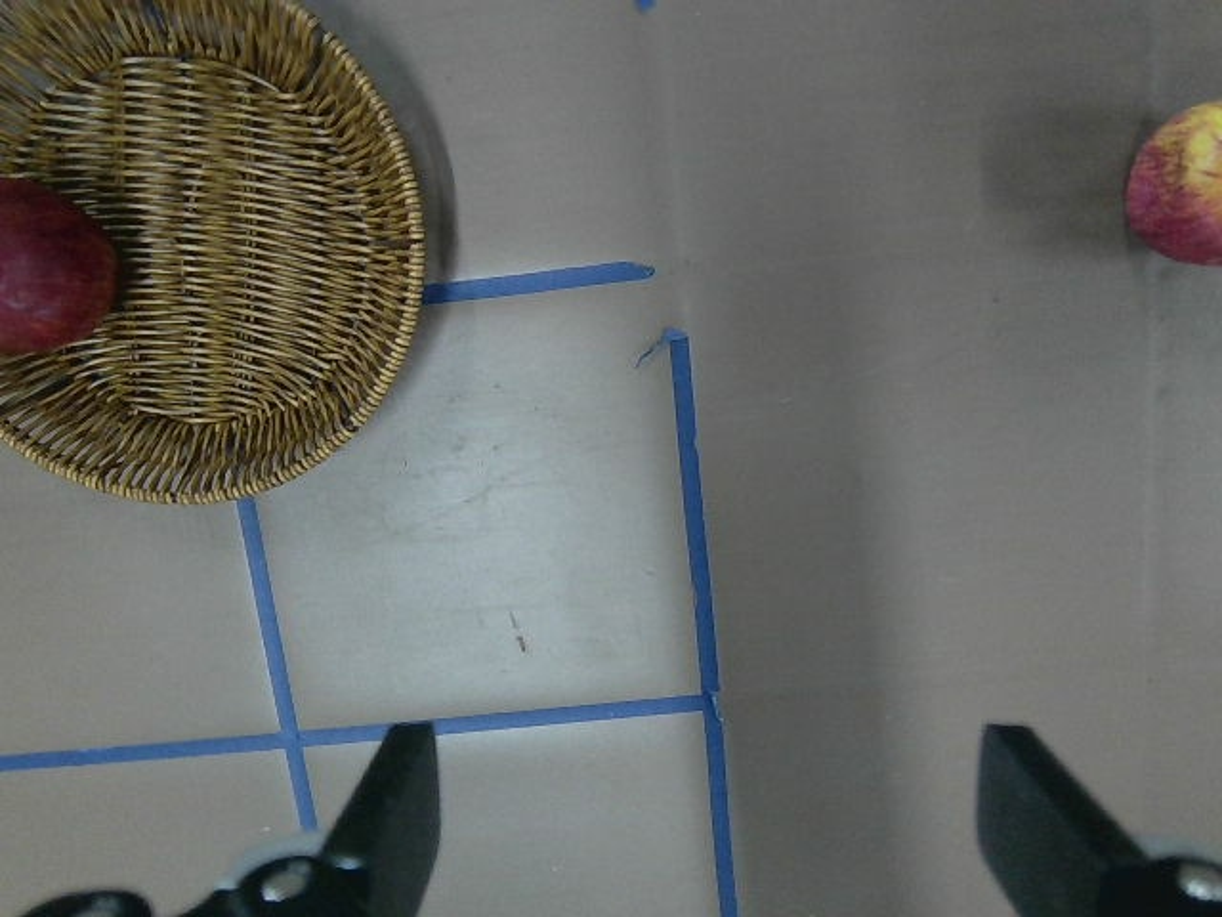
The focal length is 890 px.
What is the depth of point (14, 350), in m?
0.42
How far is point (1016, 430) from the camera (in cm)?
46.4
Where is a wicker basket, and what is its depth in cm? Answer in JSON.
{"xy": [218, 132], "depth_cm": 43.1}
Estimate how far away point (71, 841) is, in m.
0.54
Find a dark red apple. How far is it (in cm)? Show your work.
Position in the image: (58, 256)
Edge pixels: (59, 195), (59, 346)
Size in the image = 346 - 195 = 151 px
Real size: about 6.8 cm
Distance from the camera = focal length * real size / size in the image = 890 * 6.8 / 151 = 40.1 cm
